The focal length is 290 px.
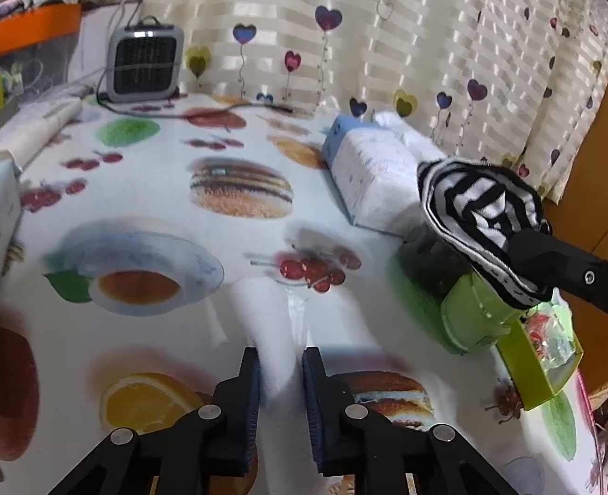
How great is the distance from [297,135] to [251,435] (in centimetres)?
38.4

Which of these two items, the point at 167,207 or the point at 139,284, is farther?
the point at 167,207

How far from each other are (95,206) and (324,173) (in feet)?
0.778

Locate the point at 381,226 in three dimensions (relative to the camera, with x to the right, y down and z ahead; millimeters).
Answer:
(71, -20, 260)

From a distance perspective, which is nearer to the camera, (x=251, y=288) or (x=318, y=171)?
(x=251, y=288)

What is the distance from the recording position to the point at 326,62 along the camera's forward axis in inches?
22.66

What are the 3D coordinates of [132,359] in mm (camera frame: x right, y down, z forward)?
(-86, 55, 118)

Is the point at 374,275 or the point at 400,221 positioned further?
the point at 400,221

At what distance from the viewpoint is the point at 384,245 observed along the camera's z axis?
25.6 centimetres

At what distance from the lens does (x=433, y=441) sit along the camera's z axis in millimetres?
58

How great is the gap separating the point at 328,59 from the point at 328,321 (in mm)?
629

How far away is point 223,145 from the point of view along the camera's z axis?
12.02 inches

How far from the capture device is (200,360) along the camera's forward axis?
5.19 inches

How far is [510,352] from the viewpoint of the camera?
0.192 m

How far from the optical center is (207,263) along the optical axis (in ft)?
0.588

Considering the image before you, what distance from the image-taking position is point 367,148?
0.815 ft

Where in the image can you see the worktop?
[167,151]

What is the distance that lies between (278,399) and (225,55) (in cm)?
61.1
